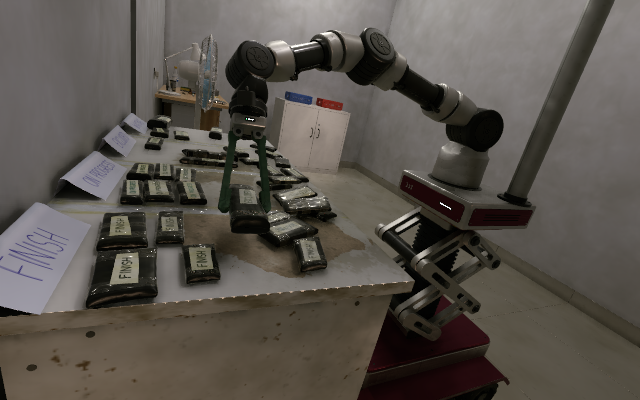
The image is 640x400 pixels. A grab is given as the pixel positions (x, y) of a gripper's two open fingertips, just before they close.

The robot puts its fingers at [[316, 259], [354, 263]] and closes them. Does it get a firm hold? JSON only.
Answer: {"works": false, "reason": "finger_hits_object"}

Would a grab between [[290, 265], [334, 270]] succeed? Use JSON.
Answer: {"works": true}

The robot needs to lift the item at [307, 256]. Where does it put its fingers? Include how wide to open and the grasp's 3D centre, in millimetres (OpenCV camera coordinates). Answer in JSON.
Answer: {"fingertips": [[289, 255], [328, 258]], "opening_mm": 71, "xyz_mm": [-20, 100, 537]}

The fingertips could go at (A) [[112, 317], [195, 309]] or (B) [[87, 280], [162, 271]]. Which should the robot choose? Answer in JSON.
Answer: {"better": "B", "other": "misses"}

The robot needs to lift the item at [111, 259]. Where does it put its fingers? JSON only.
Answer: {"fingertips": [[83, 281], [165, 273]]}

